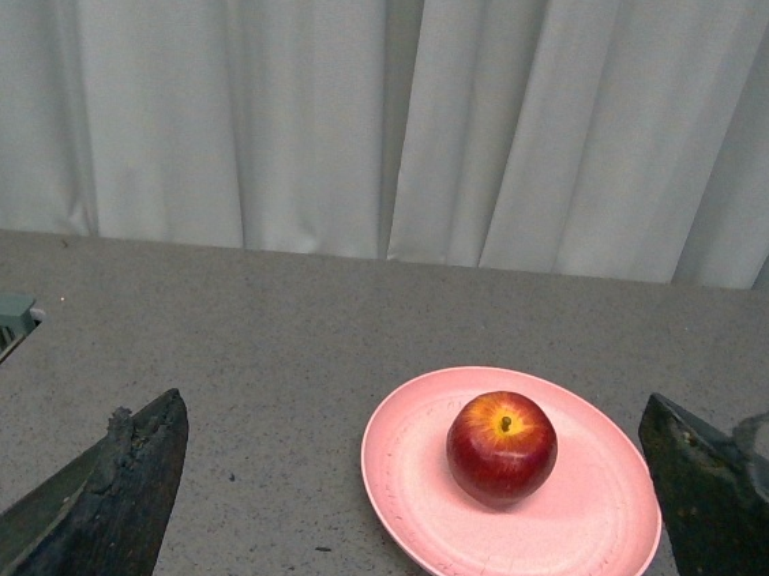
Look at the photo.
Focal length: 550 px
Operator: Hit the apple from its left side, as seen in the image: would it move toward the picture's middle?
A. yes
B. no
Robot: B
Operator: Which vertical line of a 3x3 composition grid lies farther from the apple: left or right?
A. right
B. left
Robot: B
